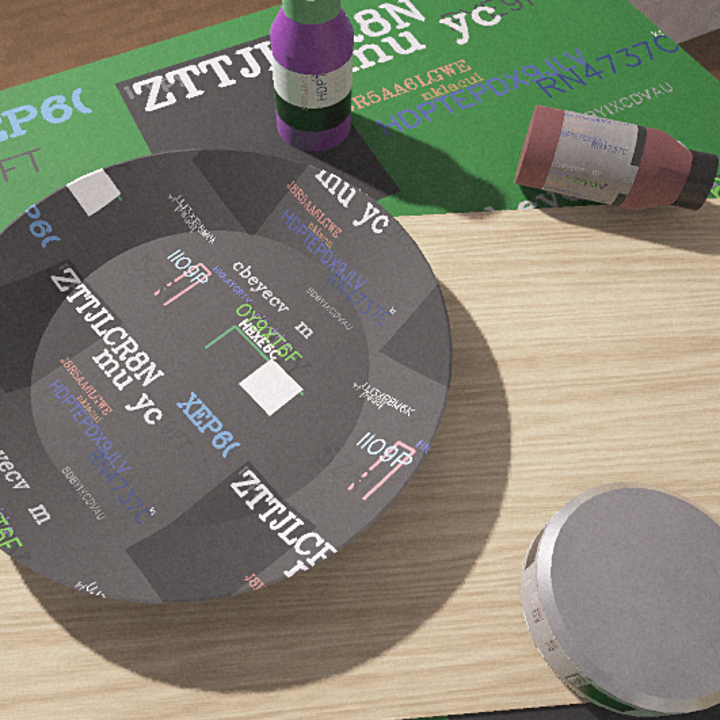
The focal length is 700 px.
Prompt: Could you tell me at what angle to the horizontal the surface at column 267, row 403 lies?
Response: 0°

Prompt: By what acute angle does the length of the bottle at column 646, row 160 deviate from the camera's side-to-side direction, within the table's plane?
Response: 15°

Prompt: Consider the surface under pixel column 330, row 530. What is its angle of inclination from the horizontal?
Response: 35°

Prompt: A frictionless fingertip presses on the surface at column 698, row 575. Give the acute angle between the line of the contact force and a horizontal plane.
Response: 90°

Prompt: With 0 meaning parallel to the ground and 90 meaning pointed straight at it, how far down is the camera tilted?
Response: 61°

